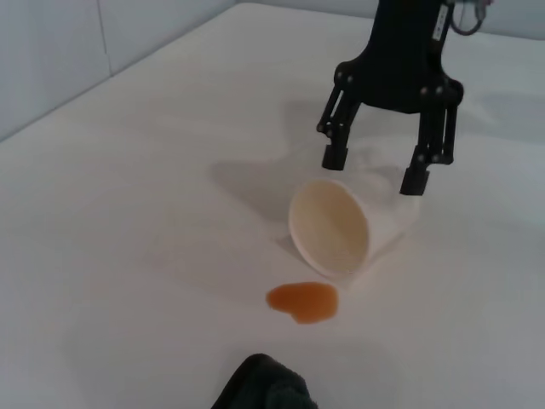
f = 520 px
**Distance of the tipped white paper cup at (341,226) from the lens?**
The camera is 37.2cm from the tipped white paper cup at (341,226).

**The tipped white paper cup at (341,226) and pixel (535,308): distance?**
~13.9cm

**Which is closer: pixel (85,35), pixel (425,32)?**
Should be pixel (425,32).

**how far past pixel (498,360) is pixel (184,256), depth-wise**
Pixel (184,256) is farther by 6.7cm.

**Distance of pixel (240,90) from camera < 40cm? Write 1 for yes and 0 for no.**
0

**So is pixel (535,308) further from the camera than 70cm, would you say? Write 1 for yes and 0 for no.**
0

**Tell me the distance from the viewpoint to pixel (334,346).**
About 32.1cm.

